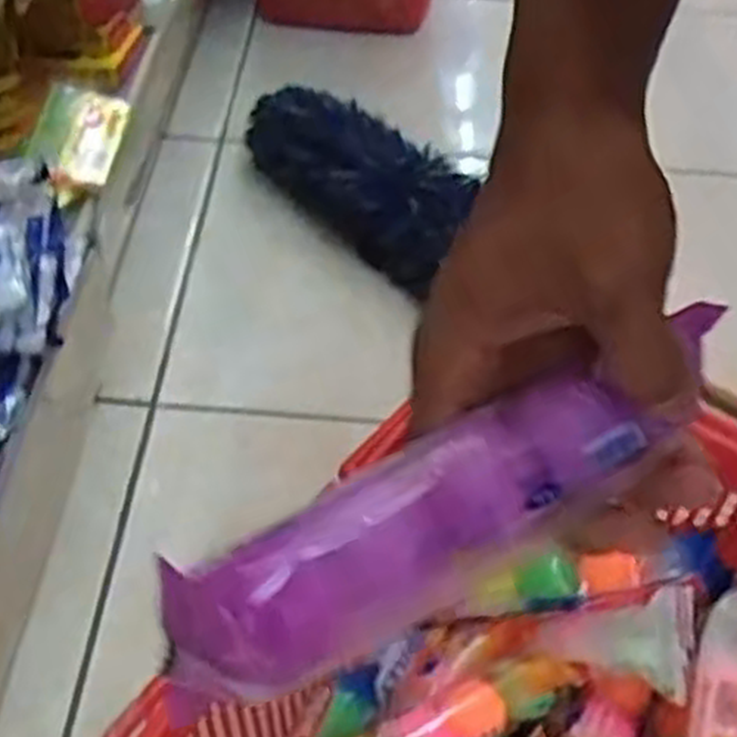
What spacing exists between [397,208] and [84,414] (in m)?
0.34

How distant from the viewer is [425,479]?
281 millimetres

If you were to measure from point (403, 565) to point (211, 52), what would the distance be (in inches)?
47.41

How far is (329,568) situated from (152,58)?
778 millimetres

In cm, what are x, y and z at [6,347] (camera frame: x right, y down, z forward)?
(-23.0, -1.3, 61.2)

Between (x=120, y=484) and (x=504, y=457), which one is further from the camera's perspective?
(x=120, y=484)

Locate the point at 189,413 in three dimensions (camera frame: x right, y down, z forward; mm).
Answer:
(-152, 38, 828)

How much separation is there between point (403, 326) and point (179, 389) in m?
0.22

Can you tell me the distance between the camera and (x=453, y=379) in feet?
1.03

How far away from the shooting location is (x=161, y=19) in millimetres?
986

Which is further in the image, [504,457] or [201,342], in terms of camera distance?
[201,342]

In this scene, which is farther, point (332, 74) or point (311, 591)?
point (332, 74)

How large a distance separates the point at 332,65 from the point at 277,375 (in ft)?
1.85

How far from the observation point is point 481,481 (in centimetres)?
28.2

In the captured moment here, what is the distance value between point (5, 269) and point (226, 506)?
0.24 m

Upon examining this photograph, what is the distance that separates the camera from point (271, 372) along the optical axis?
2.849 feet

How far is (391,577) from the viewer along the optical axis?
0.26 meters

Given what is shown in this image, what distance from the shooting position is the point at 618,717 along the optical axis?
580mm

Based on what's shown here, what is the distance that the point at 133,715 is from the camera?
450 mm

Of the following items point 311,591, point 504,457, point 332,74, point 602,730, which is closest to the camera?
point 311,591

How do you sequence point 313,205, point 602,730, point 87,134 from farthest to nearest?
point 313,205 → point 87,134 → point 602,730

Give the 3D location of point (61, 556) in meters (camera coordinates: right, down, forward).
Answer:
(-0.233, 0.142, 0.740)

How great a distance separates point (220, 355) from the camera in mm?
868
